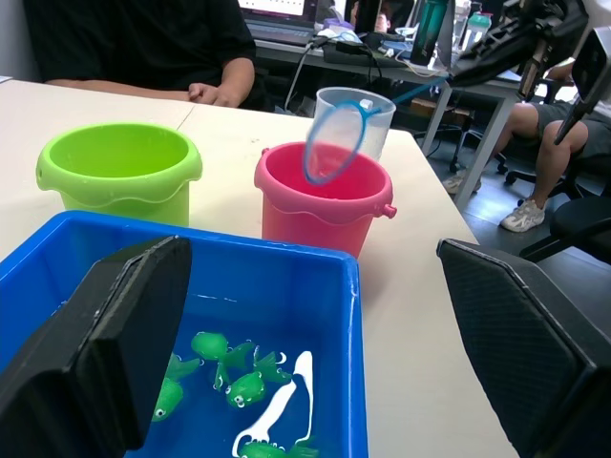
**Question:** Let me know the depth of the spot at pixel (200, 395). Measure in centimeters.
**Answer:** ~20.6 cm.

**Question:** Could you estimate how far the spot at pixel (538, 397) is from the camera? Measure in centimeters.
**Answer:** ~6.1 cm.

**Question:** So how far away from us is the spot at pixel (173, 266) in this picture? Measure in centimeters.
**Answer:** ~8.2 cm.

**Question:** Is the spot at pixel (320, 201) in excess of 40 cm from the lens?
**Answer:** No.

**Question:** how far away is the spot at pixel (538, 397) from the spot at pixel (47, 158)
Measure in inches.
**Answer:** ~12.1 in.

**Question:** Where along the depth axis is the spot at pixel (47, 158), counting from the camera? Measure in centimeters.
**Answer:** ~25.9 cm.

